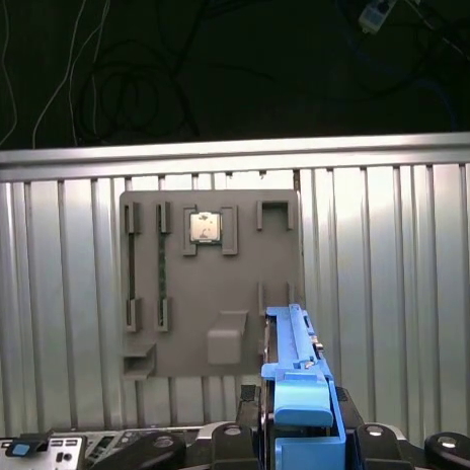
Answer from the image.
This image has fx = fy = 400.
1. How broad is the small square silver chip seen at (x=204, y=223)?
It measures about 0.034 m.
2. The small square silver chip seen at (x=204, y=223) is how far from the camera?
Roughly 0.453 m from the viewpoint.
